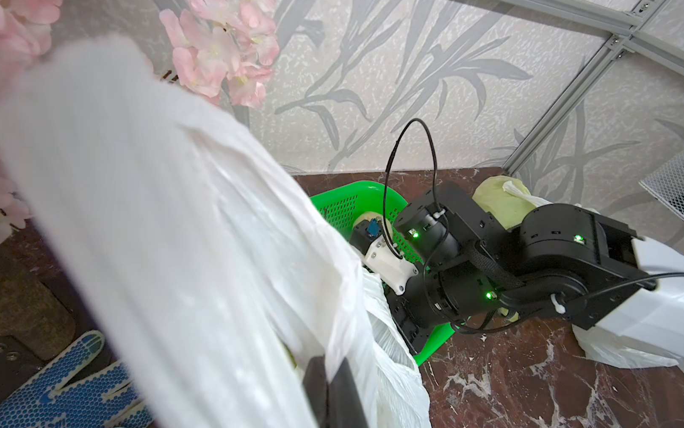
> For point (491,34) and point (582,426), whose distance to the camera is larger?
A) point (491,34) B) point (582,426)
A
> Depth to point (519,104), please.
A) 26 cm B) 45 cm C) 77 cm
C
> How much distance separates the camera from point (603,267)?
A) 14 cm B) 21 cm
B
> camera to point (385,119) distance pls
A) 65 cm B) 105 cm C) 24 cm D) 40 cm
A
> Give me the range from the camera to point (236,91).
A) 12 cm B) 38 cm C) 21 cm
C
